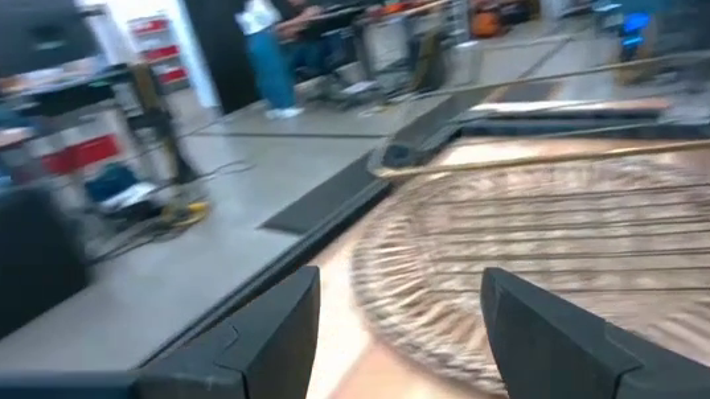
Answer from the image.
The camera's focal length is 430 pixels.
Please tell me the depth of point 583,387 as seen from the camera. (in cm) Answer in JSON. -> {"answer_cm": 6.5}
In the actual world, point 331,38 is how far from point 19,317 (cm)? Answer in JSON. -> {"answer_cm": 358.6}
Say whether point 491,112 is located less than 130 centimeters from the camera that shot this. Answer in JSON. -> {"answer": true}
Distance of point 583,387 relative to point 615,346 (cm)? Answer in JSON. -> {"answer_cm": 0.8}
